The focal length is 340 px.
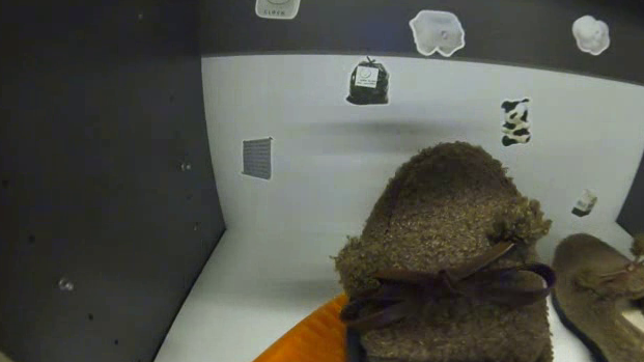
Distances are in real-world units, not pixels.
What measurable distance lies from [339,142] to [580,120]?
0.776 feet

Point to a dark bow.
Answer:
(452, 284)

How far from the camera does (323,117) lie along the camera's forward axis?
276mm

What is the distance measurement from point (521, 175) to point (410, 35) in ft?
0.609

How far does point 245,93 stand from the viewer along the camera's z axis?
0.902 ft

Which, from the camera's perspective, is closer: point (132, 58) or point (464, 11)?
point (132, 58)

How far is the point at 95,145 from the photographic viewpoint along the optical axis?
15.5 cm

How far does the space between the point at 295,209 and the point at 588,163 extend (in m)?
0.312

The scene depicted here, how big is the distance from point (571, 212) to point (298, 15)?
36.4 centimetres

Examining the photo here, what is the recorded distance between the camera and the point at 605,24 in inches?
7.51

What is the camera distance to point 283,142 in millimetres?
292

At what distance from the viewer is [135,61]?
0.584ft

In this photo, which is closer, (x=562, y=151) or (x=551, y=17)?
(x=551, y=17)

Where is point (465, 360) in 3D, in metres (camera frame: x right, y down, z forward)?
(0.044, 0.070, 0.089)

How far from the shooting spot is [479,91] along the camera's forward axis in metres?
0.247

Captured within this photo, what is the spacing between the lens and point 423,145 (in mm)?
278

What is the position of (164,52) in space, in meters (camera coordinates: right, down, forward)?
(-0.120, -0.103, 0.209)

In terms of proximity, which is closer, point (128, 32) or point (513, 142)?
point (128, 32)
